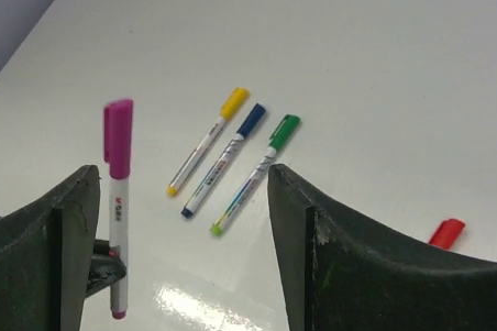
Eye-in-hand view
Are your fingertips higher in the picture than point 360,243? Yes.
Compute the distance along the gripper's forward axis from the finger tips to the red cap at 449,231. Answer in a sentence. The axial distance from the jaws to the red cap at 449,231 is 2.3 in.
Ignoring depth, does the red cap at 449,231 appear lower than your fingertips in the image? Yes.
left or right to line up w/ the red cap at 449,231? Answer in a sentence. To bring the tool in line with the red cap at 449,231, nudge it right.
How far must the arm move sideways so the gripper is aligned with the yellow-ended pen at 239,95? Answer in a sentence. I need to move sideways to line up with the yellow-ended pen at 239,95, and the move is 2.3 in to the right.
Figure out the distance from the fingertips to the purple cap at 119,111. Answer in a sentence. The distance separating the purple cap at 119,111 from the fingertips is 2.7 in.
